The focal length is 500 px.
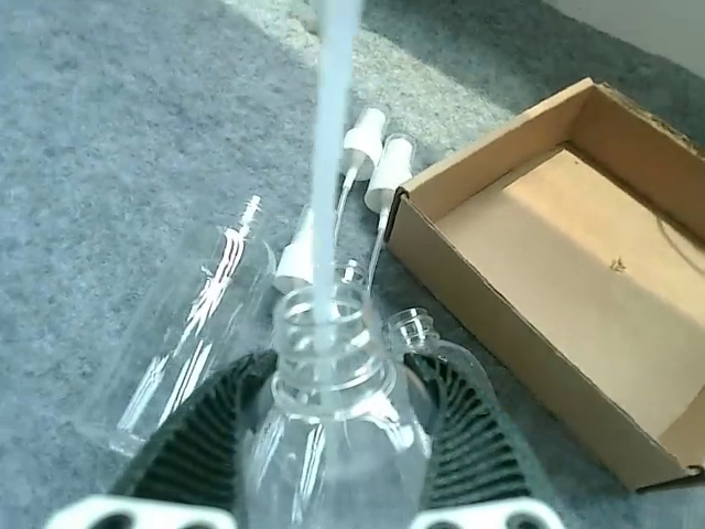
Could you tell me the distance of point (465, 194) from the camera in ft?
0.864

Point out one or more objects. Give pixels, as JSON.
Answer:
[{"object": "upright clear bottle", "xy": [331, 430]}]

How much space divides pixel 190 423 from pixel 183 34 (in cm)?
29.6

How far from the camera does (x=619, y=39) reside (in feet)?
1.267

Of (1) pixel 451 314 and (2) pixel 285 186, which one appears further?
(2) pixel 285 186

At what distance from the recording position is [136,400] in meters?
0.194

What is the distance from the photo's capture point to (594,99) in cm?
28.5

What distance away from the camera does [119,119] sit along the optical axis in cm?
26.9

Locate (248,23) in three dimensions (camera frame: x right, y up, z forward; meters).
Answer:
(-0.077, 0.160, 0.330)

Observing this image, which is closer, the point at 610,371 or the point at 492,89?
the point at 610,371

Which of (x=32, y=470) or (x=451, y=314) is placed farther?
(x=451, y=314)

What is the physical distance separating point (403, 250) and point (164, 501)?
0.171 meters

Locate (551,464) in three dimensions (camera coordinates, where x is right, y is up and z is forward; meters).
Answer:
(0.075, -0.080, 0.200)

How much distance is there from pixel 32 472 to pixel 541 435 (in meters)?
0.194

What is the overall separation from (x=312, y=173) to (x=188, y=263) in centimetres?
8.2

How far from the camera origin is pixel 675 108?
1.135 ft

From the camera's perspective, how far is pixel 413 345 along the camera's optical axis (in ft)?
0.699

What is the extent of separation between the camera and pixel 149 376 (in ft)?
0.654
